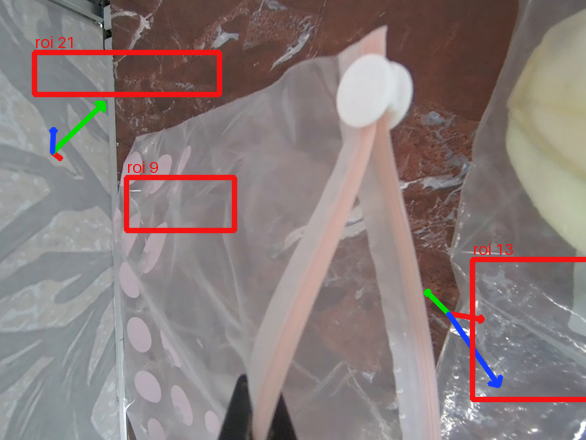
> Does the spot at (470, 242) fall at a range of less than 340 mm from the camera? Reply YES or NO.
YES.
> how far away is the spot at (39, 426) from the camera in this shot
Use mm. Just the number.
311
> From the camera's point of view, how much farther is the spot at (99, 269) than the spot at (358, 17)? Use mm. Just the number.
168
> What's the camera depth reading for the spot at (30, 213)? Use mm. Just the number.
291
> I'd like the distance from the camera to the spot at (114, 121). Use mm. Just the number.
299
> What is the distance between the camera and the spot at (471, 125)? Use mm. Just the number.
176
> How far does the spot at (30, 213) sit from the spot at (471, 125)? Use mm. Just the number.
373
